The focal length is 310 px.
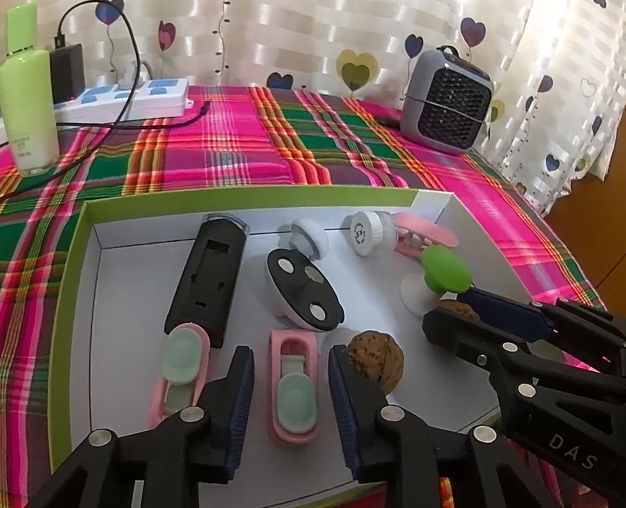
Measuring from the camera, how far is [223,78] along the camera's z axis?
40.2cm

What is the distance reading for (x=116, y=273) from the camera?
0.458 ft

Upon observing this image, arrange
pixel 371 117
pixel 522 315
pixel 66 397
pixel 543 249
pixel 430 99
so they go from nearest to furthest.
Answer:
pixel 66 397, pixel 522 315, pixel 543 249, pixel 430 99, pixel 371 117

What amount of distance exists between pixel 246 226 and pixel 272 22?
1.233 ft

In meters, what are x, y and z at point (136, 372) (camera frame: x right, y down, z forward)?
(-0.075, 0.050, 0.110)

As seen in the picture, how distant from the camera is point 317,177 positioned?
24.2 cm

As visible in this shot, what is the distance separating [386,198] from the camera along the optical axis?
0.641 feet

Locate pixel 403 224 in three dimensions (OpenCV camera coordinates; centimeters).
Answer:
(5.8, -1.9, 19.3)

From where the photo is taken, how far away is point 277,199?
6.64 inches

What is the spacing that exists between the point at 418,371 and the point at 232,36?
0.461 metres

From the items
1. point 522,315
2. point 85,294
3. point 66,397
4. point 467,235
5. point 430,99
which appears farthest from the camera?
point 430,99

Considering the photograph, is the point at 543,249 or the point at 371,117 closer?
the point at 543,249

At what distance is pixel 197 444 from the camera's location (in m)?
0.064

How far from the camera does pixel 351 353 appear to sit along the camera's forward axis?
12.3 centimetres

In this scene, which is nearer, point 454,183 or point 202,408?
point 202,408

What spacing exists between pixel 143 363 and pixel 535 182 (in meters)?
0.992

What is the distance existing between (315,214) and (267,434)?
125mm

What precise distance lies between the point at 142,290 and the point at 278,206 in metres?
0.086

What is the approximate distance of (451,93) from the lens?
0.320m

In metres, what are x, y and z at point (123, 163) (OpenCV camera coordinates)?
(-0.149, -0.076, 0.207)

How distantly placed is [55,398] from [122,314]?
0.207 feet

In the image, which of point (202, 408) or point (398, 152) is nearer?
point (202, 408)

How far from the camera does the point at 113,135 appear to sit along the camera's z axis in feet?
0.782
